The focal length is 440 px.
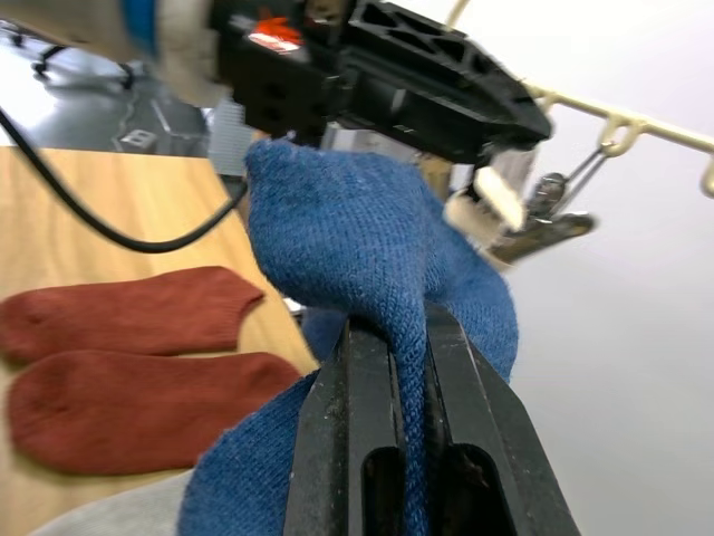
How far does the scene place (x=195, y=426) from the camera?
281mm

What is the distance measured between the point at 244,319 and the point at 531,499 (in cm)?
33.5

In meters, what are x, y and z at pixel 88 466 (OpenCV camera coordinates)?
(-0.151, 0.113, 0.242)

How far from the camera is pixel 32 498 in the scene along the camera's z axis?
0.224 m

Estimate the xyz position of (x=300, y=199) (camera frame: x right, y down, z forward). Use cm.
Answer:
(-1.2, -1.5, 9.6)

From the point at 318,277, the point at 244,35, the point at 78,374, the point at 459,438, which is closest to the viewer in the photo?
the point at 459,438

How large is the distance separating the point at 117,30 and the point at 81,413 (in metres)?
0.218

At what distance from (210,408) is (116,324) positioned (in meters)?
0.096

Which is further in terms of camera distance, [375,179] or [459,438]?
[375,179]

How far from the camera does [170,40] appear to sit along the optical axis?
137 mm

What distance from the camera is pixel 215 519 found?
0.079 m

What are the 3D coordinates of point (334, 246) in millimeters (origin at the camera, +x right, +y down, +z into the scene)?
(-5, -4, 88)

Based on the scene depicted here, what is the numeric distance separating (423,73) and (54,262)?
342 mm

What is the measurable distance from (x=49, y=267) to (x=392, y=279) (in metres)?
0.358

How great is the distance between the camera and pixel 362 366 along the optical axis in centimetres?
7.1

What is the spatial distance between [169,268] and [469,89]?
0.325m

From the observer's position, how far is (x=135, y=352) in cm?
30.7

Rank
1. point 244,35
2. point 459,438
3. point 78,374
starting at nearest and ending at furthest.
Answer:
point 459,438 < point 244,35 < point 78,374

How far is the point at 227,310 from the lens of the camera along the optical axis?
1.191 ft

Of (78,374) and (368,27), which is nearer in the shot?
(368,27)

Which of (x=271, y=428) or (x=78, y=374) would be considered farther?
(x=78, y=374)

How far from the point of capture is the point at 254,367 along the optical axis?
33.1cm

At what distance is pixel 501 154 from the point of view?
0.137 metres
